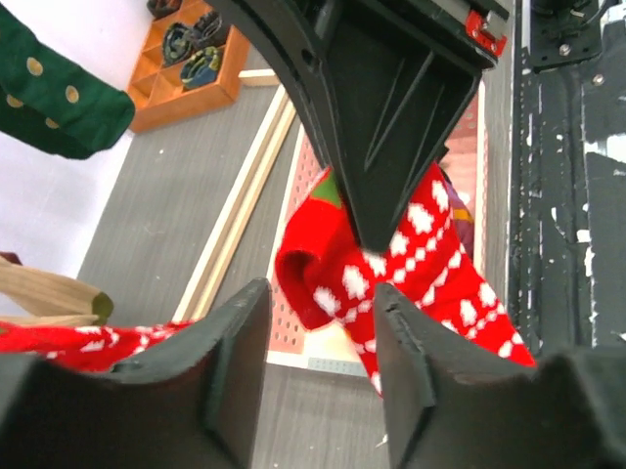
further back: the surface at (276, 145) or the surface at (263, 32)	the surface at (276, 145)
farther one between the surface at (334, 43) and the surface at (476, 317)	the surface at (476, 317)
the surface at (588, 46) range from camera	0.447 metres
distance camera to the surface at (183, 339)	0.092 metres
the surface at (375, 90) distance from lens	0.156 metres
